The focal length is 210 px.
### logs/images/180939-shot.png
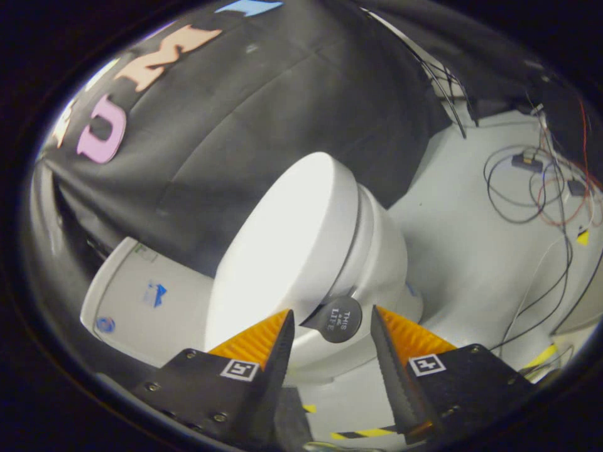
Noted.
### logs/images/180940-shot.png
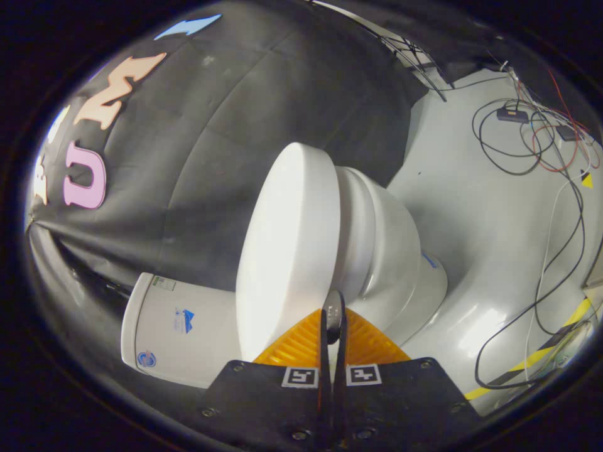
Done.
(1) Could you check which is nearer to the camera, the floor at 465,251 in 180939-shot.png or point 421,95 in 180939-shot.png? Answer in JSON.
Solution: {"answer": "floor at 465,251 in 180939-shot.png"}
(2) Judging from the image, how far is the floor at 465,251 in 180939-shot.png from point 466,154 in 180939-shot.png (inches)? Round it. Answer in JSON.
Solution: {"answer_in": 21}
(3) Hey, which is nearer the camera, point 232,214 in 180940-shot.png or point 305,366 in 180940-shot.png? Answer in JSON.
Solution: {"answer": "point 305,366 in 180940-shot.png"}
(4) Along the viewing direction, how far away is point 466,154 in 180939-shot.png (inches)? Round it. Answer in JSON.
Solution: {"answer_in": 24}
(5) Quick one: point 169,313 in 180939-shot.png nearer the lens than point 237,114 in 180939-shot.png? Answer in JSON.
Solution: {"answer": true}
